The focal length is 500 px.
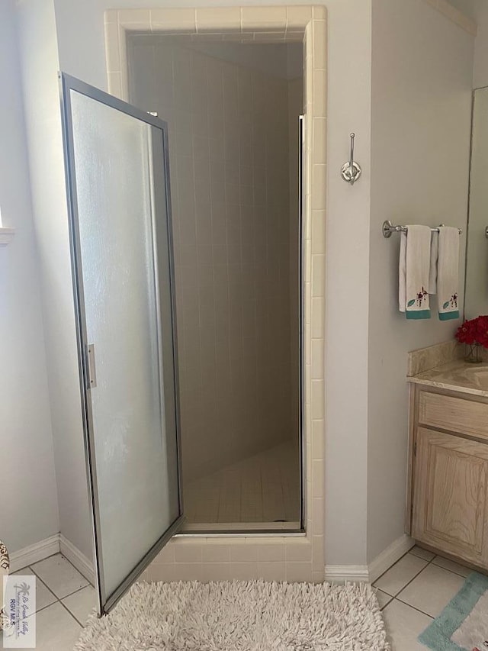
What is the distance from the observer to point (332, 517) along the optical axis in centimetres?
206

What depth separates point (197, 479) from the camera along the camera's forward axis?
2.88 m

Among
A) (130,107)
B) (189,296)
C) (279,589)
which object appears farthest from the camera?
(189,296)

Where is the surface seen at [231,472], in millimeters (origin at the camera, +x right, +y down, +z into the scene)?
(-75, 872, 2969)

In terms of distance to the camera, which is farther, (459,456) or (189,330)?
(189,330)

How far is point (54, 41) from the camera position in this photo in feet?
5.98

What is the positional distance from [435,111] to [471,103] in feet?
1.17

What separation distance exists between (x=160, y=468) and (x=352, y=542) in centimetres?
85

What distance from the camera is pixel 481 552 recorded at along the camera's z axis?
2051mm

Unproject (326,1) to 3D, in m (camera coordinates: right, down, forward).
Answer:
(0.29, -1.15, 1.78)

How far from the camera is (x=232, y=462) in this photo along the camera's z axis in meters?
3.08

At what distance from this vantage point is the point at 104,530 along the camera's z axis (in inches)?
64.0

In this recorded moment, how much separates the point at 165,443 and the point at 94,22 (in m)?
1.59

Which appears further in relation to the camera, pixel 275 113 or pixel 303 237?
pixel 275 113

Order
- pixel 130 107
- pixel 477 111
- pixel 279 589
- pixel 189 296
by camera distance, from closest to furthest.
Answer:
1. pixel 130 107
2. pixel 279 589
3. pixel 477 111
4. pixel 189 296

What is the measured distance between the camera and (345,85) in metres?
1.82

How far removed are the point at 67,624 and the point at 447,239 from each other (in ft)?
7.14

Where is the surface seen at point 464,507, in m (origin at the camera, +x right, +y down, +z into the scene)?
(0.92, 0.75, 2.08)

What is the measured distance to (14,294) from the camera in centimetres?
217

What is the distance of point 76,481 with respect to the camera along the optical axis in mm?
2201

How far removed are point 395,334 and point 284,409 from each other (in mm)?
1415

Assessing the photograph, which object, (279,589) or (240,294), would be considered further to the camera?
(240,294)

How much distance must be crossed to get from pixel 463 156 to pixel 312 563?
1.96 m
